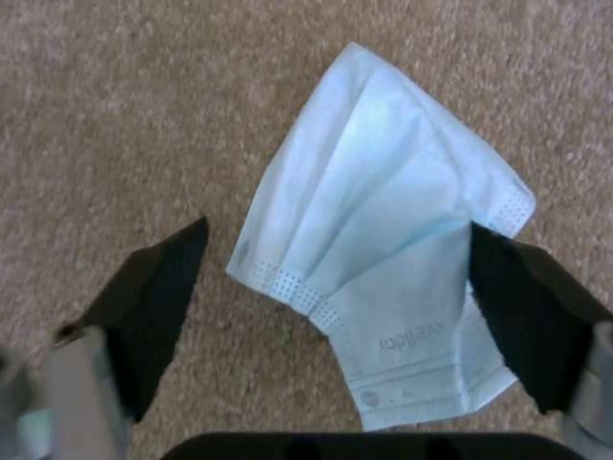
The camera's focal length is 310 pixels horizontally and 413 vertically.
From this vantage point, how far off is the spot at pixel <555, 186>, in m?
Roughly 0.129 m from the viewpoint.

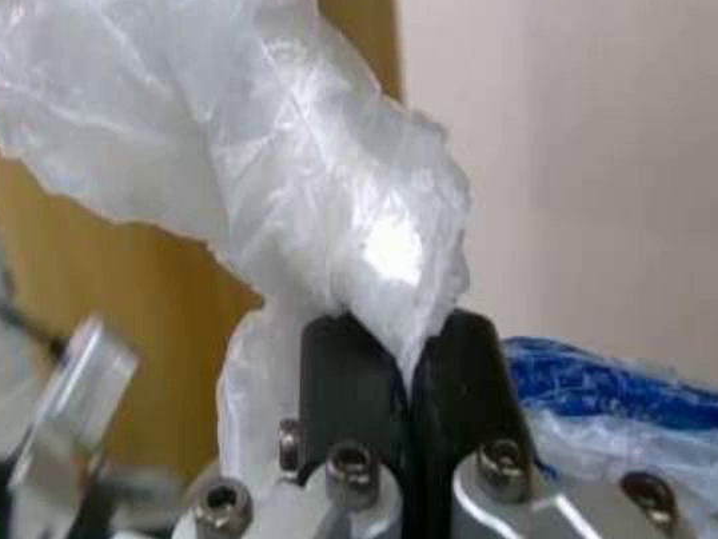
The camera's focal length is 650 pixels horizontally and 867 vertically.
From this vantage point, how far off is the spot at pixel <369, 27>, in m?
Roughly 0.534 m from the viewpoint.

